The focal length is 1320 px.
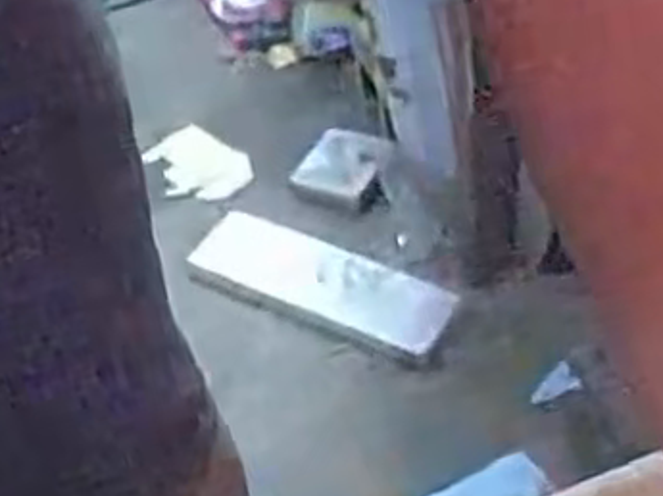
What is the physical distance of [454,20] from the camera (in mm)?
999

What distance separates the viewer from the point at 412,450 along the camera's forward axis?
3.497 feet

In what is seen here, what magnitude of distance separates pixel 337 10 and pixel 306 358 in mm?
404

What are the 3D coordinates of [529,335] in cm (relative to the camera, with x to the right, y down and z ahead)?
(16.1, 7.1, 106.1)

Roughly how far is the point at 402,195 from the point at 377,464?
26.0cm

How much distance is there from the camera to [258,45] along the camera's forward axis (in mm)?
1397

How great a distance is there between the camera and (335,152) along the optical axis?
1251 millimetres

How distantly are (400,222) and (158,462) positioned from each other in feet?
2.265

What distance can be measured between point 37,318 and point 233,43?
37.08 inches

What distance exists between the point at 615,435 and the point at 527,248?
160 millimetres

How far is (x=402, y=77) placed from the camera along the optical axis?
109.6cm

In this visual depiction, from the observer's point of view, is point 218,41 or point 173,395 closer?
point 173,395

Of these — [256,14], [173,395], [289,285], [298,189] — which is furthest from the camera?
[256,14]

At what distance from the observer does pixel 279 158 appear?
130.8 cm

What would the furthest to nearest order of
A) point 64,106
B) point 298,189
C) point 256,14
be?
point 256,14, point 298,189, point 64,106

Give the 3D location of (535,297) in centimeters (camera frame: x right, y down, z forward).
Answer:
(16.5, 4.0, 105.9)

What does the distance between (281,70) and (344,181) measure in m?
0.184

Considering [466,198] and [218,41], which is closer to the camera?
[466,198]

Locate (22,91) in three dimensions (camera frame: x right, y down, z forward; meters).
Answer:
(-0.108, -0.055, 0.477)

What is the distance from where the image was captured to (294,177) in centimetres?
127.8

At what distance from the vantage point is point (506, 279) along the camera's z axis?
3.464ft

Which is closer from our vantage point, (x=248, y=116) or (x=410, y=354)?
(x=410, y=354)

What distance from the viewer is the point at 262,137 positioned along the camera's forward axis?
134.2 cm
